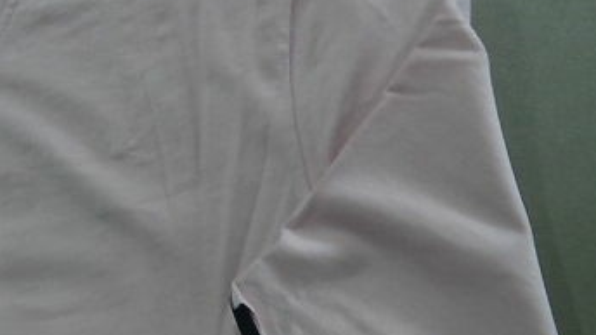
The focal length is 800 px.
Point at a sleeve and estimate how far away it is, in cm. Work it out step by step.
Position in the image: (395, 301)
Opposite edges: (233, 301), (528, 225)
Span in the image = sqrt((528 - 233)**2 + (301 - 225)**2) = 305 px
Real span ~ 10.2 cm
Distance from the camera = focal length * real span / span in the image = 800 * 10.2 / 305 = 26.8 cm
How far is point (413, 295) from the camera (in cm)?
26.8
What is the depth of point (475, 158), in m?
0.28
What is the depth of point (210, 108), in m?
0.30
